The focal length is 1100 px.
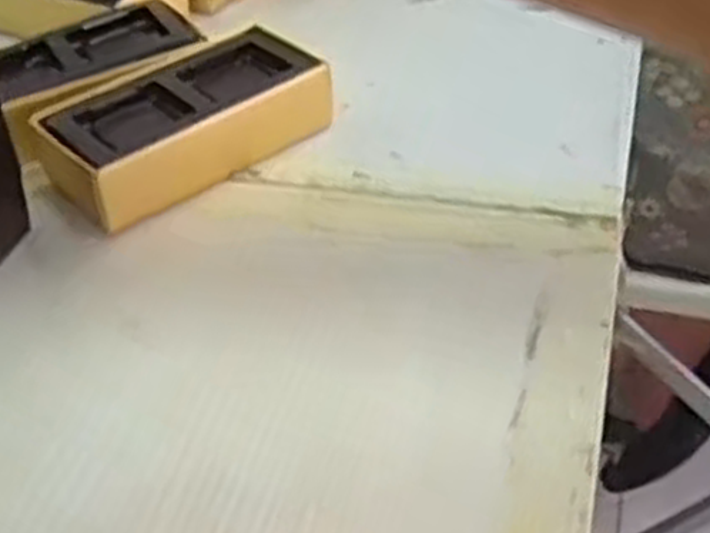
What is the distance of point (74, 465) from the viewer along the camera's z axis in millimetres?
358

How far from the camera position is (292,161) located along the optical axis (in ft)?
1.502

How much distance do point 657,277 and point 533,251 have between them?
443 mm

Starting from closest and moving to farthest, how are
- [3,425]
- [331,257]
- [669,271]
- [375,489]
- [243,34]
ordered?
[375,489], [3,425], [331,257], [243,34], [669,271]

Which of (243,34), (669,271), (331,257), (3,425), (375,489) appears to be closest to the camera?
(375,489)

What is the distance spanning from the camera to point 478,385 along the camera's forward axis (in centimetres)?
36.7

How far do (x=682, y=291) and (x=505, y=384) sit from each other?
503mm

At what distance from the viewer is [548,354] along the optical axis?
1.222 ft

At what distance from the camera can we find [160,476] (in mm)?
348

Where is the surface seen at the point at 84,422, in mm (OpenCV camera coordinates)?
(-91, 52, 371)

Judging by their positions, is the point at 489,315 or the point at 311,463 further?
the point at 489,315

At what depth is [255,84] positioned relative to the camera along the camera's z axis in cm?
46.0

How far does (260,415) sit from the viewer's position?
366 mm

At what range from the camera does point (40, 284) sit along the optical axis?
421mm

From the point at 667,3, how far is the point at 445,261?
0.157 m

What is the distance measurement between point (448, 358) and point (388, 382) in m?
0.022

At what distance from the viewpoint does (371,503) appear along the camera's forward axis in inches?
12.99

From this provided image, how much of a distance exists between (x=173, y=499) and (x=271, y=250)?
0.116 m

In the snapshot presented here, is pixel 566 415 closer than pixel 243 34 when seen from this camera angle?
Yes

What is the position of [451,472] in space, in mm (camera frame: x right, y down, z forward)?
(28, 61, 340)

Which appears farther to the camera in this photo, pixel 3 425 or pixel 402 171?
pixel 402 171

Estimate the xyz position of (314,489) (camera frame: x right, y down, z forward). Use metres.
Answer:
(-0.013, 0.066, 0.337)

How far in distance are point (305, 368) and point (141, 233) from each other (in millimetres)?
97
